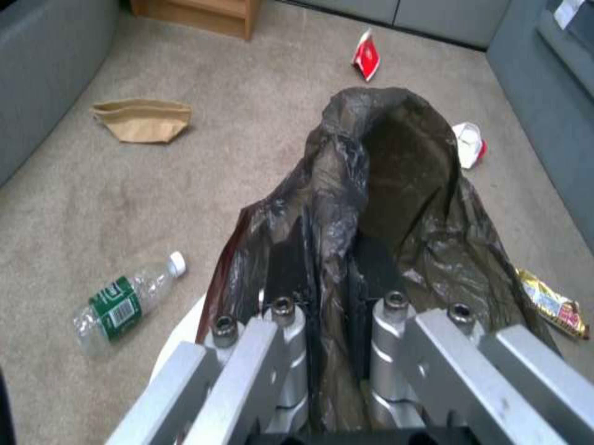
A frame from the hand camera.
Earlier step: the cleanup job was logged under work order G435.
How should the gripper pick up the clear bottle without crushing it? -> Close gently around the middle of the bottle and stop as soon as it is held firmly.
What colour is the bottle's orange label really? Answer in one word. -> Green
Guess how far the plastic bottle seen at (x=124, y=299) is from the lens. -> 47.0 centimeters
how much further back is the spot at pixel (x=462, y=87) compared to the spot at pixel (x=126, y=99) -> 33.9 centimeters
How far is the spot at pixel (x=171, y=266) away from the plastic bottle seen at (x=124, y=299)? -> 9.5 centimeters
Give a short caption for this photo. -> Robot gripper holding a dark trash bag among scattered litter
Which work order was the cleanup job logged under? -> Work order G435
What is the direct line distance between the spot at pixel (x=23, y=317) and the spot at pixel (x=278, y=92)? -> 71.8 centimeters
